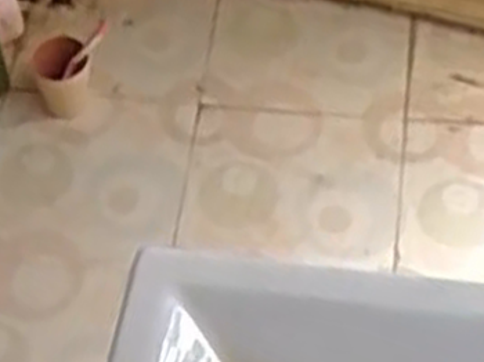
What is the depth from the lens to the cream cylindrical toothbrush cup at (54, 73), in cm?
164.5
